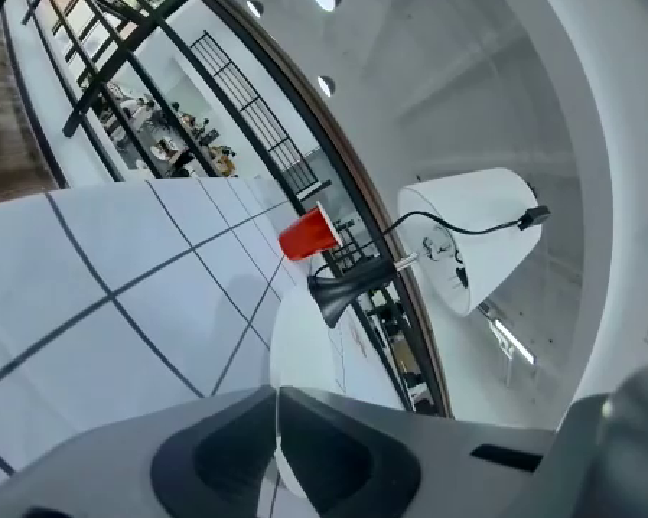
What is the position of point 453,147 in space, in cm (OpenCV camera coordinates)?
(247.1, -206.7, 376.4)

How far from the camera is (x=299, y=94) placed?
0.580 metres

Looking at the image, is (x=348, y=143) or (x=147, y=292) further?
(x=348, y=143)

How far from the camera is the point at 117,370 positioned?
0.168 feet

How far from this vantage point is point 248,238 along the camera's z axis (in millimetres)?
222

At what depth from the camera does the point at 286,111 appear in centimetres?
498.8

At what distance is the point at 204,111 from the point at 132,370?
19.283ft

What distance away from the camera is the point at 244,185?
0.298m

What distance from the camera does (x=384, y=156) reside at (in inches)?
203.89

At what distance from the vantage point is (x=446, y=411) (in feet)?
3.733

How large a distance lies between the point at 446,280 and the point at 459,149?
14.889 feet

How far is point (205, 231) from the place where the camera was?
0.153 metres

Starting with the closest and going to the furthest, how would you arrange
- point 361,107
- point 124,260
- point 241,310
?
point 124,260 < point 241,310 < point 361,107

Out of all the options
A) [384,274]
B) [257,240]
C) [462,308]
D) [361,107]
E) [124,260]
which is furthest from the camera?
[361,107]

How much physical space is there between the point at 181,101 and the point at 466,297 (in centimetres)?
616.6

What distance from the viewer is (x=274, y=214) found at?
0.372m

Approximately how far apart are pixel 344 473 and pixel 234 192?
0.276m

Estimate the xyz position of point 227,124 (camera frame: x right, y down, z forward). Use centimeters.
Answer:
(-202.9, -310.2, 423.9)

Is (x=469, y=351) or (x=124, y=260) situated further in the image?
(x=469, y=351)

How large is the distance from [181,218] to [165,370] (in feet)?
0.338

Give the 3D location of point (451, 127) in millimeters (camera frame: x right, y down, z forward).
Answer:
(2322, -2325, 3508)

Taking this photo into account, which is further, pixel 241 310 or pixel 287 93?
pixel 287 93
